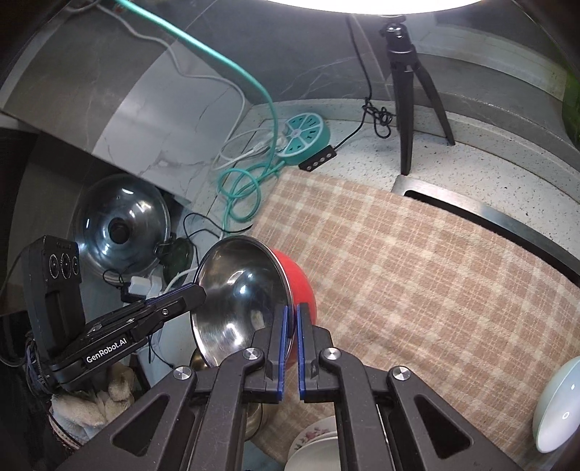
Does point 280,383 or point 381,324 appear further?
point 381,324

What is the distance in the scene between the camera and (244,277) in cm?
18.5

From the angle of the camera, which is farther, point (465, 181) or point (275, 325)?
point (465, 181)

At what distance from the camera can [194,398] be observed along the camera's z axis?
0.060 metres

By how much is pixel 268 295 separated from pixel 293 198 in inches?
8.10

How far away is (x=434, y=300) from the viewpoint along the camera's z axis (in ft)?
0.655

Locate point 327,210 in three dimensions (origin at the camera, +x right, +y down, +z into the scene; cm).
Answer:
(5.0, -5.6, 30.2)

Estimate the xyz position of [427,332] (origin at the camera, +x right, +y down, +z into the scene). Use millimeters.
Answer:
(143, 85, 193)

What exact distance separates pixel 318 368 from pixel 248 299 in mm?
116

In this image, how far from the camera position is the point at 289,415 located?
9.72 inches

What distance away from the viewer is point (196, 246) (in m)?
0.502

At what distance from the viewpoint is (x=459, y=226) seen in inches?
7.82

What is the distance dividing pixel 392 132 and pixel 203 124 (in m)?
0.393

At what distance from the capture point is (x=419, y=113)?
0.807 feet

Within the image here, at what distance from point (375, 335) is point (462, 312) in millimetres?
101

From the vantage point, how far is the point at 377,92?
10.47 inches

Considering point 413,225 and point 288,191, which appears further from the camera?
point 288,191

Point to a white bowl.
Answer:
[558, 405]

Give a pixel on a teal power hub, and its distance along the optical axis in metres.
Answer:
(306, 136), 0.369 metres

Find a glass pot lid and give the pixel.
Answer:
[121, 224]

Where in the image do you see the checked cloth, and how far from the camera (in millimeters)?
(417, 275), 217 millimeters

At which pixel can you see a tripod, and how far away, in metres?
(409,91), 0.166 metres
